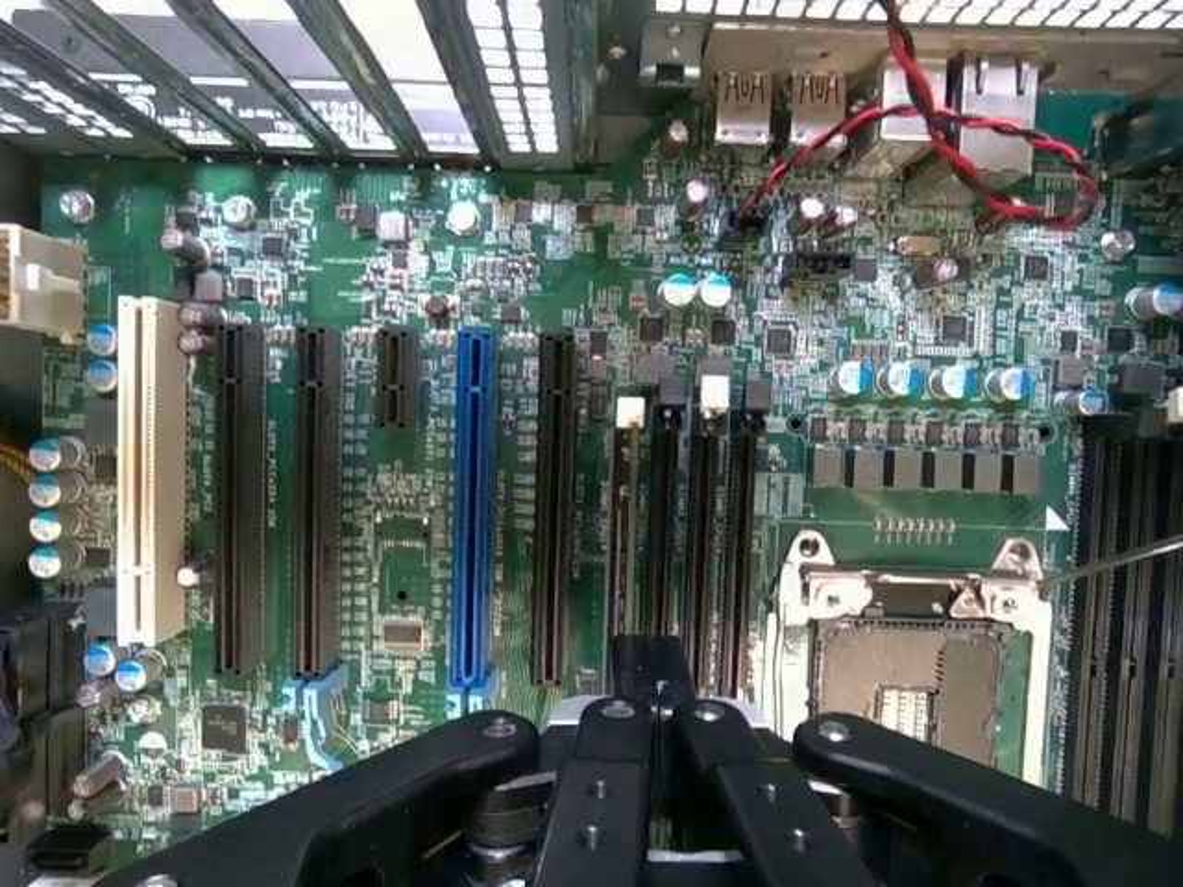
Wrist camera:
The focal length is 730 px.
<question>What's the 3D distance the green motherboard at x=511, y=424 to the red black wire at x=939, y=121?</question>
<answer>Approximately 123 millimetres</answer>
